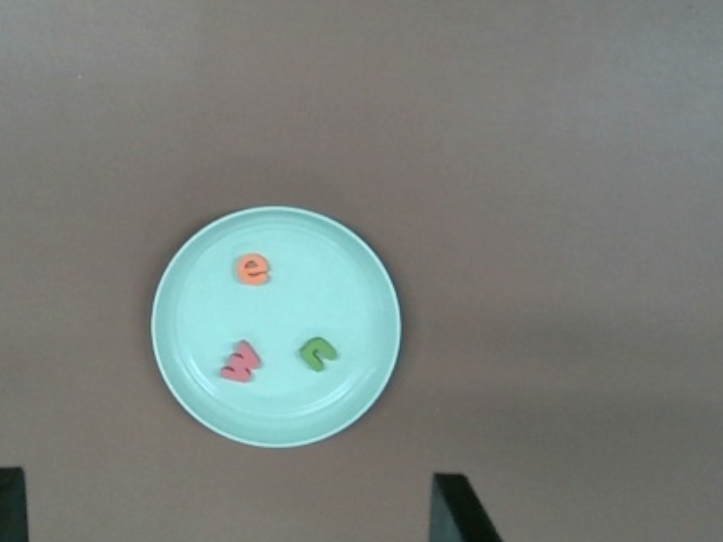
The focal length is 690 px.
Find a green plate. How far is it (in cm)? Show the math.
Location: (276, 235)
Edges: (151, 326), (400, 326)
Size in pixels = 400 - 151 = 249 px
Actual size ~ 19.9 cm
Distance from the camera = focal length * actual size / size in pixels = 690 * 19.9 / 249 = 55.1 cm
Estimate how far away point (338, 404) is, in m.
0.57
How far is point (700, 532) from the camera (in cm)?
58.7
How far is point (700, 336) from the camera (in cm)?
56.2
